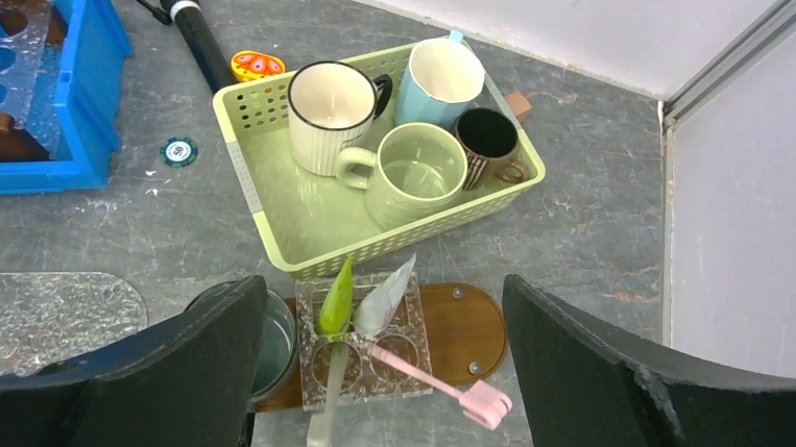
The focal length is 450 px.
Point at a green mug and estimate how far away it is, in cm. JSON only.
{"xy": [414, 182], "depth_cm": 51.9}
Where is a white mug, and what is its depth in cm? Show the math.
Location: (337, 100)
Endpoints: (316, 173), (347, 65)
Size in the image = sqrt((347 - 316)^2 + (173 - 65)^2) = 112 px
Real size ≈ 11.9 cm
Depth = focal length * real size / size in the image = 450 * 11.9 / 112 = 47.8 cm
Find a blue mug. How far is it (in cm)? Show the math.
Location: (441, 87)
Endpoints: (405, 72), (480, 91)
Size in the image = sqrt((480 - 405)^2 + (91 - 72)^2) = 77 px
Real size ≈ 8.1 cm
Depth = focal length * real size / size in the image = 450 * 8.1 / 77 = 47.3 cm
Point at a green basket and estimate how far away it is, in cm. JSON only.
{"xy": [315, 227], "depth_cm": 49.4}
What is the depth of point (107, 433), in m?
0.065
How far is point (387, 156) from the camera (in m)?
0.489
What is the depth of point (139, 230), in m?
0.469
